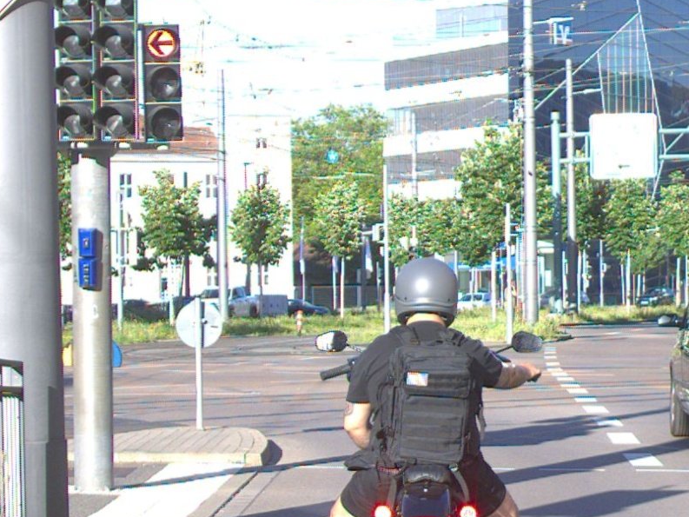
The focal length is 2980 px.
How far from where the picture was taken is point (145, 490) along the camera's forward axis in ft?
67.2

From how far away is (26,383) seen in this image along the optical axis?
47.9ft

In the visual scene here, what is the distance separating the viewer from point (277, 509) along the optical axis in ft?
62.4

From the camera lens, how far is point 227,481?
2148 centimetres

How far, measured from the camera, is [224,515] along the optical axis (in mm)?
18346

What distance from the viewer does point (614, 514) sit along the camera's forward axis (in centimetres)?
1876

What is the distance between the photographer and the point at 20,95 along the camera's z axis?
39.4 ft

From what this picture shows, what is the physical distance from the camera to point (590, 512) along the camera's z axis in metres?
19.0
